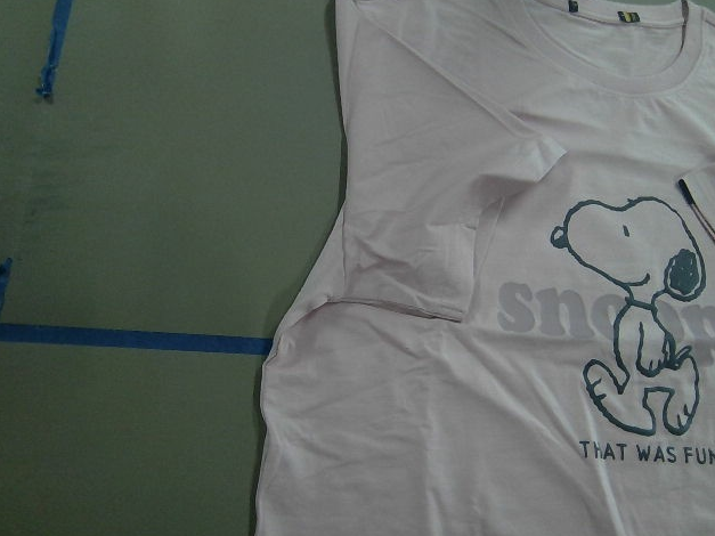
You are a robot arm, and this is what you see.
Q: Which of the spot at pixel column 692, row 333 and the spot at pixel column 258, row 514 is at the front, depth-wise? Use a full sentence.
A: Between the spot at pixel column 692, row 333 and the spot at pixel column 258, row 514, the one closer to the camera is the spot at pixel column 258, row 514.
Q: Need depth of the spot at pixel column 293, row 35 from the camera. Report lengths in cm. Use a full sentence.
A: The camera is separated from the spot at pixel column 293, row 35 by 38.1 cm.
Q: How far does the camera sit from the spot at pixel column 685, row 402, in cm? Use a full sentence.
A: The spot at pixel column 685, row 402 sits 35.4 cm from the camera.
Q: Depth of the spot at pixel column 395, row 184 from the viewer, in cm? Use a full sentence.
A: The depth of the spot at pixel column 395, row 184 is 36.0 cm.
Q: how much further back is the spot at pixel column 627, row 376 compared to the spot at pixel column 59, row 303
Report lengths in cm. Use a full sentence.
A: The spot at pixel column 627, row 376 sits deeper in the scene than the spot at pixel column 59, row 303, by 4.8 cm.
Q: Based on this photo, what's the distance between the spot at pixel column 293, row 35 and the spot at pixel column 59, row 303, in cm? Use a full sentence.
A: The actual distance between the spot at pixel column 293, row 35 and the spot at pixel column 59, row 303 is close to 23.7 cm.
